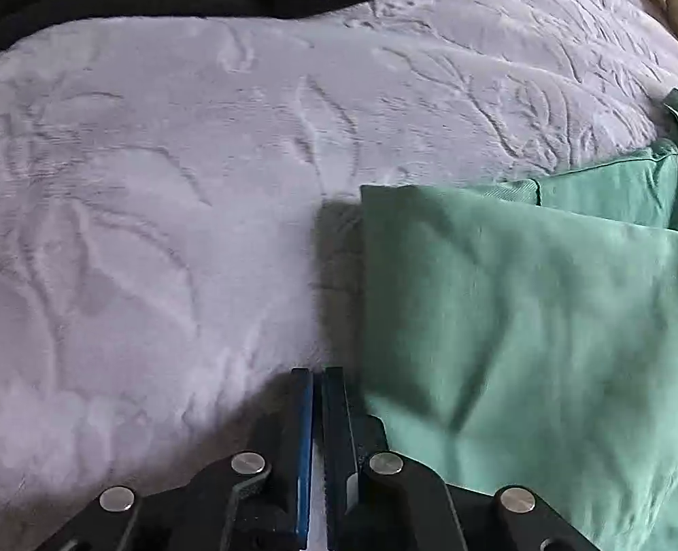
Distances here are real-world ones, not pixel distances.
distance pixel (303, 194) and pixel (38, 515) 11.7cm
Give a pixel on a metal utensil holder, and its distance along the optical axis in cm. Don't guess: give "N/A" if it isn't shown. N/A
Who is nearer to the camera, the lilac bedspread at (92, 230) or pixel (620, 25)? Don't guess: give "N/A" if it isn't shown. the lilac bedspread at (92, 230)
Can you see the green shirt? yes
